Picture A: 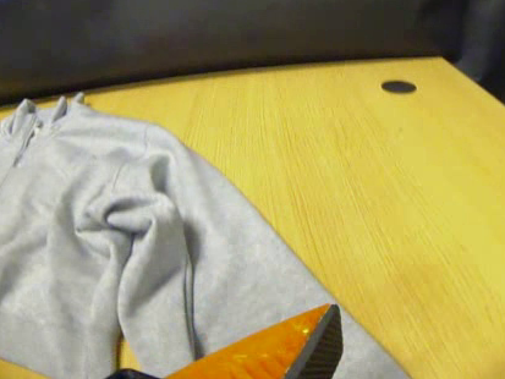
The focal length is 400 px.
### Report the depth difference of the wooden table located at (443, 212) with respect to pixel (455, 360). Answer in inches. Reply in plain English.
It's 4.5 in deeper.

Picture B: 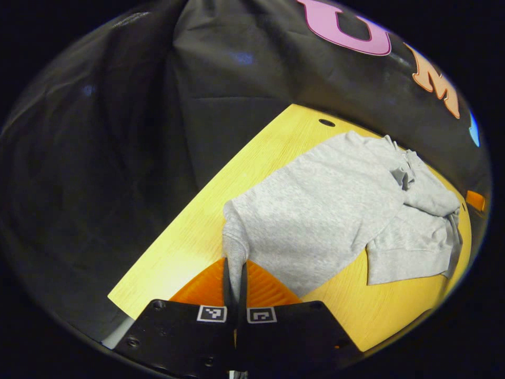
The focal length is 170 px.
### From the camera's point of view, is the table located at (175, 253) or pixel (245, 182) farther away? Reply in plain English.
It would be pixel (245, 182).

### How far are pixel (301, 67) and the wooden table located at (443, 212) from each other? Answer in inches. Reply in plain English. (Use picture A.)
That's roughly 17.8 in.

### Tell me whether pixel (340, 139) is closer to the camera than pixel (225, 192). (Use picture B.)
No.

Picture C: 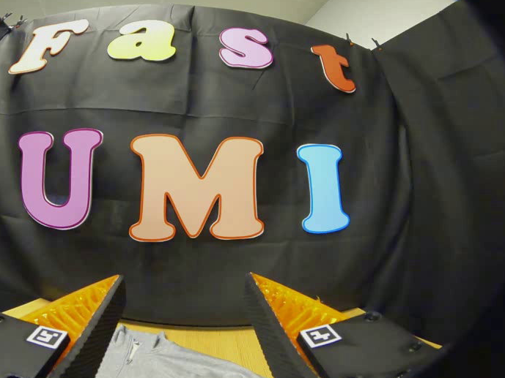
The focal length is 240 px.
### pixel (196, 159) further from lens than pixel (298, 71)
No.

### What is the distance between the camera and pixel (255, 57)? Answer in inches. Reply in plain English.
The camera is 30.7 in from pixel (255, 57).

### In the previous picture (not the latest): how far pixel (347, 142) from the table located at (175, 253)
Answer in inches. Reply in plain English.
About 15.8 in apart.

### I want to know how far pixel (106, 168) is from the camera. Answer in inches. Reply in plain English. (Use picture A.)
I'd say 16.1 in.

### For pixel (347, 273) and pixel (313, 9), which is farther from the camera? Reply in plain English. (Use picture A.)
Pixel (313, 9), it's more distant.

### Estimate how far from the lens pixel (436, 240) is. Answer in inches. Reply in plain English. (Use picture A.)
The depth is 11.9 in.

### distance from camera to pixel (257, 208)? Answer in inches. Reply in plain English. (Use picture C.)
I'd estimate 26.2 in.

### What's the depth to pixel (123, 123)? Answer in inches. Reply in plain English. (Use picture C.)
Estimated at 22.2 in.

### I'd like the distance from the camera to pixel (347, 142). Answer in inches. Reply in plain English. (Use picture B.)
Estimated at 13.0 in.

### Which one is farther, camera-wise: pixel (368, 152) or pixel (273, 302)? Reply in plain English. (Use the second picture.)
That's pixel (368, 152).

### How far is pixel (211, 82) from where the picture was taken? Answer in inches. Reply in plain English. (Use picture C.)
Its depth is about 27.4 in.

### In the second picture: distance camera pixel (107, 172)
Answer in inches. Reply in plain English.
Roughly 11.2 in.

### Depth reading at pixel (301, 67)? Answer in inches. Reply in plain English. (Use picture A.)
Roughly 26.6 in from the viewpoint.

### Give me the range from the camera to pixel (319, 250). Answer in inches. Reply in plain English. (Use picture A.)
Its depth is about 12.7 in.

